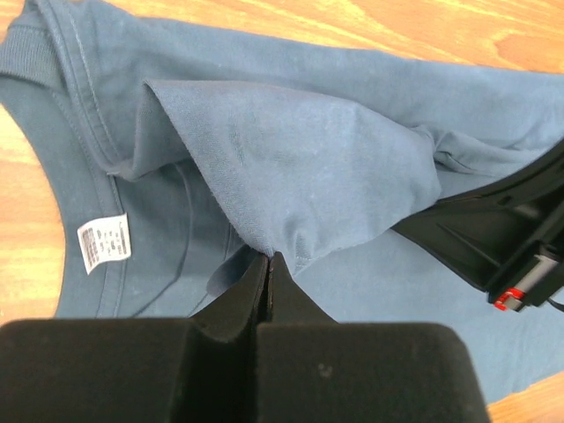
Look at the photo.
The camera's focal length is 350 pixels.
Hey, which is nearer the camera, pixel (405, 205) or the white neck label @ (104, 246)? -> The white neck label @ (104, 246) is in front.
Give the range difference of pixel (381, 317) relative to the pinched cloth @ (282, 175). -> Around 11.9 cm, I think.
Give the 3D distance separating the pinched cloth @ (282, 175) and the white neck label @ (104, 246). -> It comes to 10.9 cm.
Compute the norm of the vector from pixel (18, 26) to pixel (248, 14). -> They're about 12.0 cm apart.
